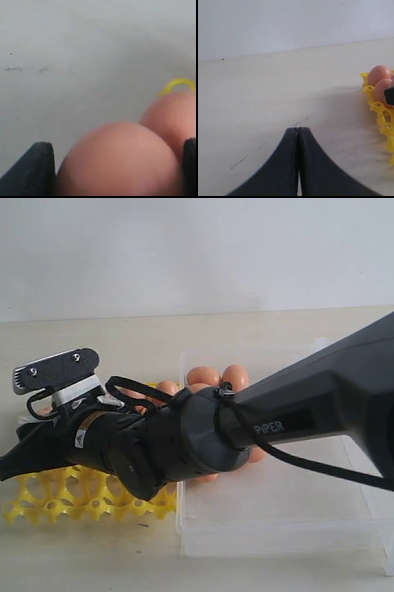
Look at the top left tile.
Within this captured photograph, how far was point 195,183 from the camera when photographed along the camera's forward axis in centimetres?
10.4

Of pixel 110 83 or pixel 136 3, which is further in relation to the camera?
pixel 136 3

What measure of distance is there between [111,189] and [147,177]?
0.035 ft

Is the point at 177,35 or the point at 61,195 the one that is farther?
the point at 177,35

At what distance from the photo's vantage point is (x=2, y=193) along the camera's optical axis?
8.9cm

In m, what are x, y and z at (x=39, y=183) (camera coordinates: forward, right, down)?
(0.103, -0.016, 0.023)

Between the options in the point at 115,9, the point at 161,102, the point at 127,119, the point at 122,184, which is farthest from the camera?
the point at 115,9

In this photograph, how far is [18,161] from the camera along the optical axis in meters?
0.105

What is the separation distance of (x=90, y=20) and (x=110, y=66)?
5.8 cm

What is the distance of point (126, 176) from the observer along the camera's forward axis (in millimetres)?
104

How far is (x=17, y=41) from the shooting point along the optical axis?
0.306 m

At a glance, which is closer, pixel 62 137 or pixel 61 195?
pixel 61 195

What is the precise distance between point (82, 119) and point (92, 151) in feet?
0.423

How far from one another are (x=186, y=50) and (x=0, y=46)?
15.5cm

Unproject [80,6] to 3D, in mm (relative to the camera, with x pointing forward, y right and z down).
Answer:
(316, -15, -82)

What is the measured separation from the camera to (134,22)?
0.945ft

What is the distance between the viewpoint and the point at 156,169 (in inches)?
4.21

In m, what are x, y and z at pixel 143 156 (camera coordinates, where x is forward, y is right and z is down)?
(0.108, 0.014, 0.017)

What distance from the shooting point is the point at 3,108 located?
0.862ft

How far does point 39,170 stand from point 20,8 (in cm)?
26.0

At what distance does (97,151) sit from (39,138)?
0.135 meters

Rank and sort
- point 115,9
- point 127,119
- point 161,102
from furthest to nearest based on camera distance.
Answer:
1. point 115,9
2. point 127,119
3. point 161,102

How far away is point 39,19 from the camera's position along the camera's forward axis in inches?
12.49
